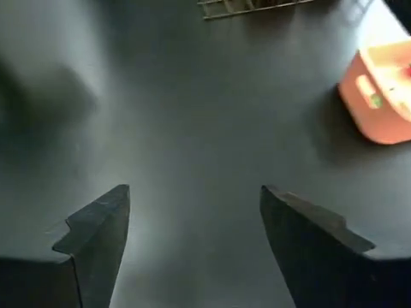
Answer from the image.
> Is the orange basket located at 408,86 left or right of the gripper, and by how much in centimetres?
Right by 24.0 cm
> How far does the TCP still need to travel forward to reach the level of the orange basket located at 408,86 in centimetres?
Around 20.6 cm
